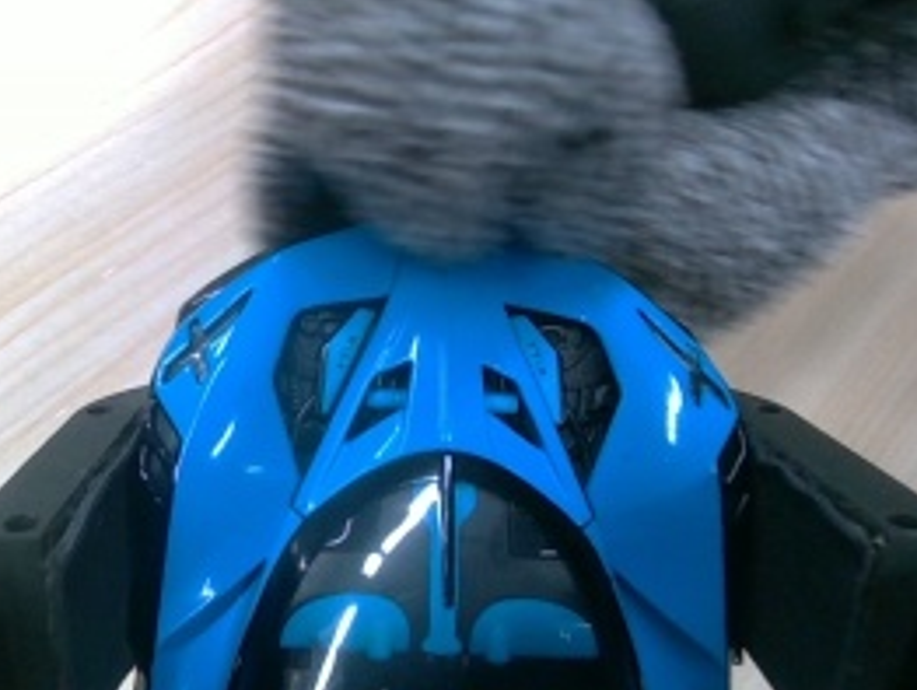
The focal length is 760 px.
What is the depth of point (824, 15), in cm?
9.5
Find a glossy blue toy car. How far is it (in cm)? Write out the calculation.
Location: (446, 453)
Edge pixels: (163, 512), (726, 535)
Size in pixels = √((726 − 163)² + (535 − 512)²) = 563 px
Physical size ≈ 5.3 cm
Depth = focal length × physical size / size in pixels = 760 × 5.3 / 563 = 7.2 cm
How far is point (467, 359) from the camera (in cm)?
7.4
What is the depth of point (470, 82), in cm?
8.0
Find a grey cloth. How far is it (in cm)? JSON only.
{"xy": [488, 124], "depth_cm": 8.2}
